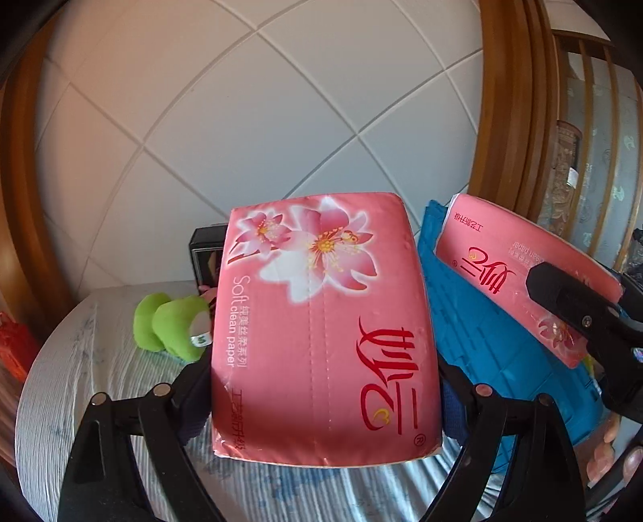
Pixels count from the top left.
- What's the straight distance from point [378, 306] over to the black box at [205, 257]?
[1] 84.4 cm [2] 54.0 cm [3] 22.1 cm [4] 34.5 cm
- [2]
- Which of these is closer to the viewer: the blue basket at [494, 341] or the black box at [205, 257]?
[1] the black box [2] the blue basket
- [2]
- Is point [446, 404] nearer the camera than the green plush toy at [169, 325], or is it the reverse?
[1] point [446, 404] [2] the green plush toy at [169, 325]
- [1]
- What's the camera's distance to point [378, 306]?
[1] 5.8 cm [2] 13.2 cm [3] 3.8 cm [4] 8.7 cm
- [4]
